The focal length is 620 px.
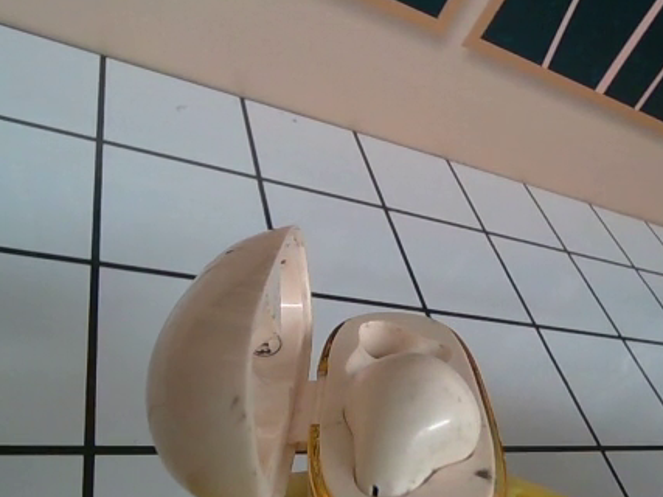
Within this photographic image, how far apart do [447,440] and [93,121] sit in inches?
14.57

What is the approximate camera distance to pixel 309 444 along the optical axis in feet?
0.233

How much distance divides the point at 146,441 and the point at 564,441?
0.813 ft

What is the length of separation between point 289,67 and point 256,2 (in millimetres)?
55

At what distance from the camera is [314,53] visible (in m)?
0.476

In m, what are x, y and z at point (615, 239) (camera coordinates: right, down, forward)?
(0.298, -0.009, 0.623)

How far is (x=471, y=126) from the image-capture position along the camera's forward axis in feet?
1.819

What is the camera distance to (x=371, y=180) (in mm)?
486

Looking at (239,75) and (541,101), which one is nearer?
(239,75)

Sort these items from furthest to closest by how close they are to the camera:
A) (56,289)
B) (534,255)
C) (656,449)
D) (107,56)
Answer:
(534,255) → (107,56) → (656,449) → (56,289)

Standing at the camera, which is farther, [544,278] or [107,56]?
[544,278]

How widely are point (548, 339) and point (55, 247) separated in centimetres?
32.5

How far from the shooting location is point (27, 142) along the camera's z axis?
348 mm

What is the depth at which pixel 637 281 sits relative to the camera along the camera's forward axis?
0.575 meters

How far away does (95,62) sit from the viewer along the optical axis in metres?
0.432

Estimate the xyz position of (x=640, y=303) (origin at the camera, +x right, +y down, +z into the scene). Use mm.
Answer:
(286, 51, 545)

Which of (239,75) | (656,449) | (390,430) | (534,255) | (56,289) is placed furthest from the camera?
(534,255)

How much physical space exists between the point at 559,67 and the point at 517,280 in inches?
7.77

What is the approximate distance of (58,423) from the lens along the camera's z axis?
0.242 meters

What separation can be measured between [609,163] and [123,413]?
55.2 centimetres

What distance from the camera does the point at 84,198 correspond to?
337 millimetres

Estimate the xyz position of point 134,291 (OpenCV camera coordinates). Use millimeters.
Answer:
(-95, 21, 305)

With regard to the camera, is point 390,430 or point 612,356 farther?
point 612,356
